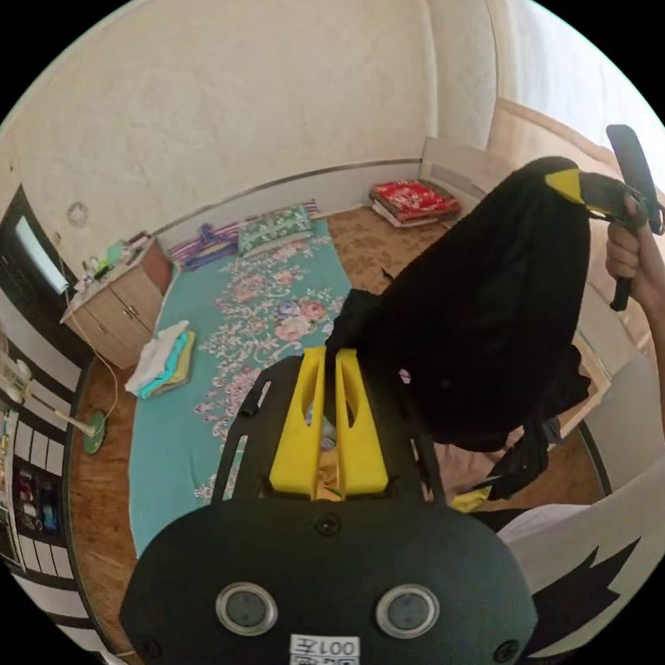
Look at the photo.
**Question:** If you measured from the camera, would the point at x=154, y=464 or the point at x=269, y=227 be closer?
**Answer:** point at x=154, y=464

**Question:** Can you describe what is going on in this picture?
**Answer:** In a bedroom with a teal floral bed cover, a black gripper with yellow jaws and a second handheld tool are holding up a piece of black fabric.

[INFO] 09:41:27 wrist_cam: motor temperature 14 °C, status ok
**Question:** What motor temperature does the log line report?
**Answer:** 14 °C

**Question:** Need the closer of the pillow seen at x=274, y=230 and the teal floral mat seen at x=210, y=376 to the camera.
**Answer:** teal floral mat

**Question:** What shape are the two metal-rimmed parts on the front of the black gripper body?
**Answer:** Round

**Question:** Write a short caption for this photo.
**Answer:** Two yellow-tipped grippers hold a black cloth in a bedroom.

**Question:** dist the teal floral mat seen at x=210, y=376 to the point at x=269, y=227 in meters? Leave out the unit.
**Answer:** 1.42

